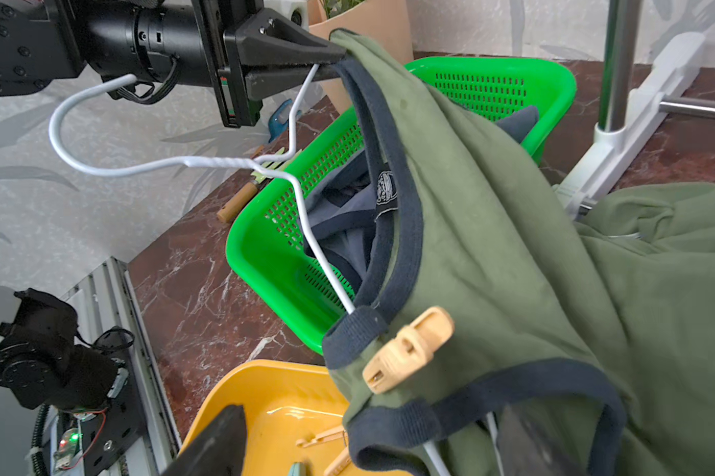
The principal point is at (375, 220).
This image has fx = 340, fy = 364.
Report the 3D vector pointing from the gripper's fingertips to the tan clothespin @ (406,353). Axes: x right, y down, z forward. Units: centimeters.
1.2, -0.7, 2.9

